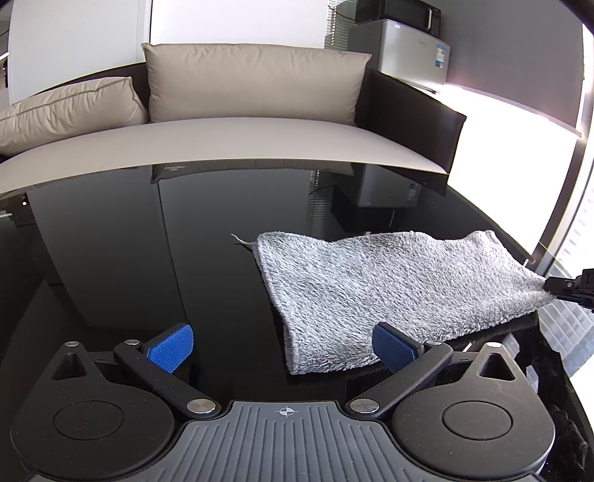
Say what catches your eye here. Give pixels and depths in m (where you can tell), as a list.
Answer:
- microwave (405, 15)
- grey fluffy towel (389, 293): 0.210 m
- glossy black table (148, 259): 0.239 m
- beige sofa (222, 148): 0.628 m

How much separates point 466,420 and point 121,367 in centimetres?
10.5

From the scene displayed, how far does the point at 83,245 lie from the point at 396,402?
320 millimetres

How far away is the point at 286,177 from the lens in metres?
0.41

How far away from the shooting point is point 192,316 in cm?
19.3

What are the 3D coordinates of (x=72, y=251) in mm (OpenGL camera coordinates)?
(-232, 9, -241)

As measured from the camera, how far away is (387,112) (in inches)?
41.66

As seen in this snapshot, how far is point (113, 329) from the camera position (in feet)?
0.57

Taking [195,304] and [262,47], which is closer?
[195,304]

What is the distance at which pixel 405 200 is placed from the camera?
380mm

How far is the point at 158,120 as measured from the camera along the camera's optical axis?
102.7 centimetres

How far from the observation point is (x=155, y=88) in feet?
3.06

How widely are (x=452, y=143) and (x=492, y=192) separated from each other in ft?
2.41

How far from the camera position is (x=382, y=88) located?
3.463 feet

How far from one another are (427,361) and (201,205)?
0.993ft

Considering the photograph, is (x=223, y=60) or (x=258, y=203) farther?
(x=223, y=60)

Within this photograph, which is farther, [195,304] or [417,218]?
[417,218]

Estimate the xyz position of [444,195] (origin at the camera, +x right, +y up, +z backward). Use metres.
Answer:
(0.284, 0.116, -0.425)
